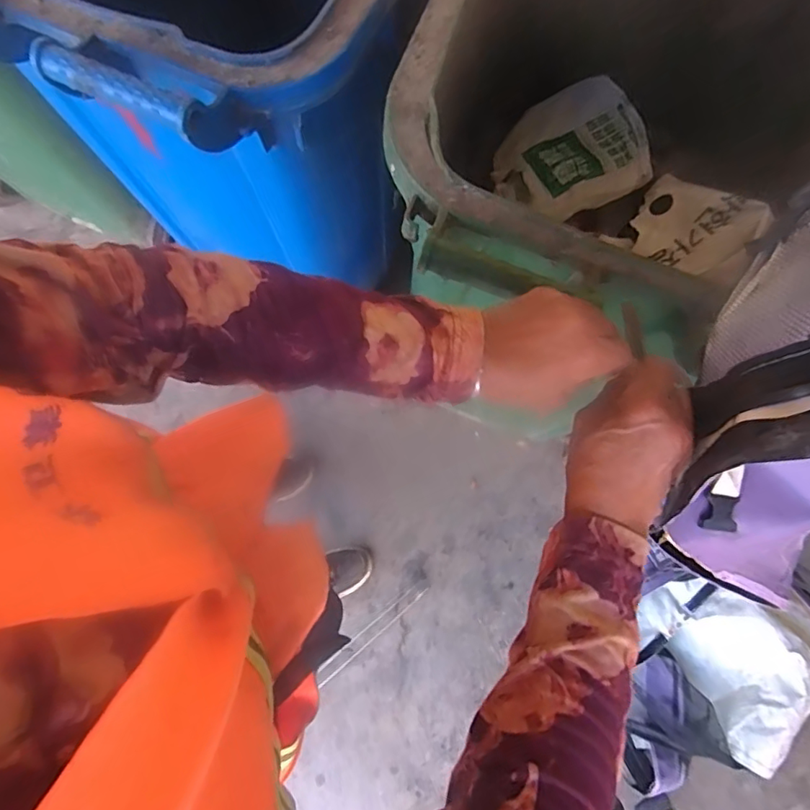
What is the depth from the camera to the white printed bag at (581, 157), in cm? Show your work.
Opposite edges: (494, 191), (642, 119)
True size across the view ~ 28.7 cm
Size in pixels = sqrt((642 - 494)**2 + (191 - 119)**2) = 165 px
Focal length ~ 520 px
Distance = focal length * true size / size in pixels = 520 * 28.7 / 165 = 90.4 cm
